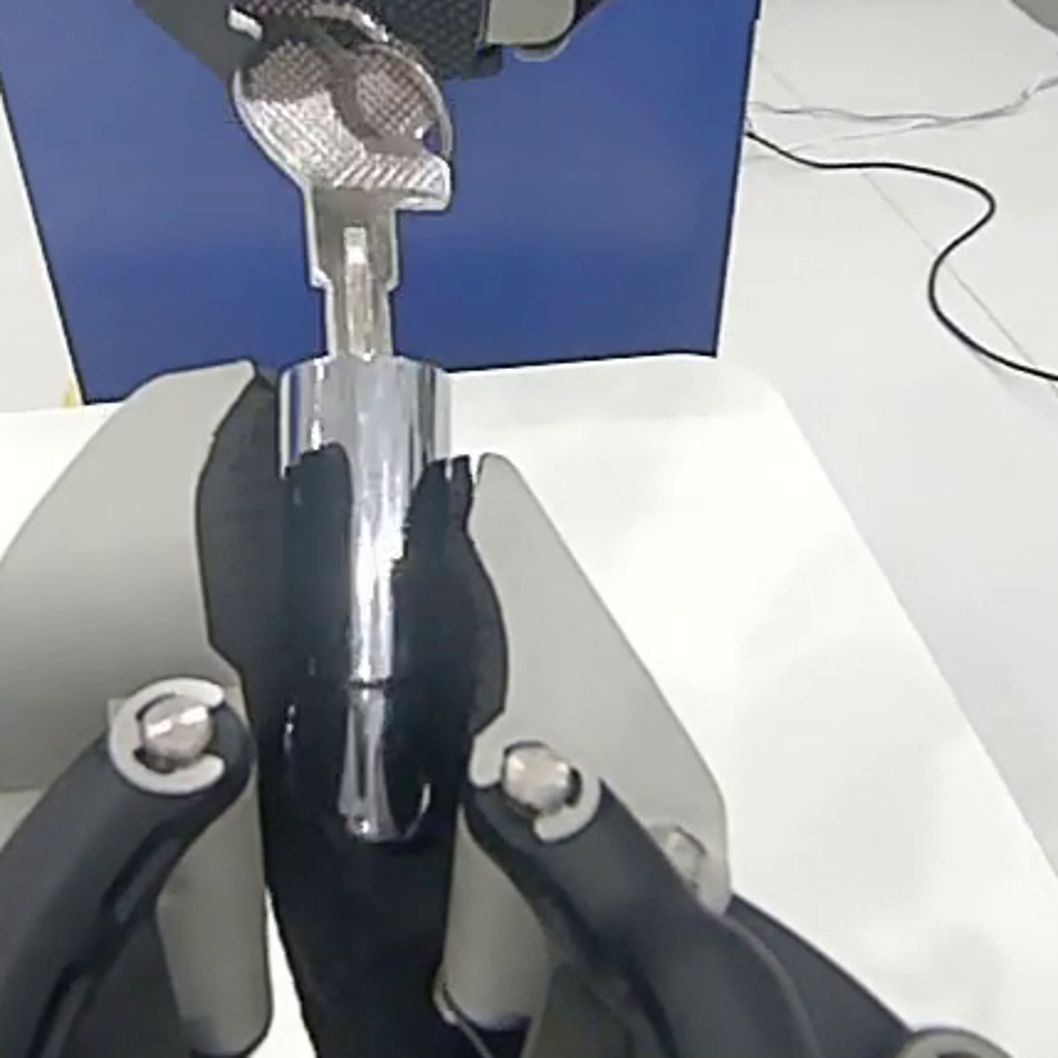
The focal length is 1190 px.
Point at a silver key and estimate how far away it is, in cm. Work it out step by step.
Pixel: (352, 117)
Edge pixels: (305, 200), (450, 145)
Span in pixels = √((450 − 305)² + (200 − 145)²) = 155 px
Actual span ≈ 1.9 cm
Distance = focal length × actual span / span in pixels = 1190 × 1.9 / 155 = 14.6 cm
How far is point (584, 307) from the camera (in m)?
0.707
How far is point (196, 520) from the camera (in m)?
0.103
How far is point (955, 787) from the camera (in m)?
0.425
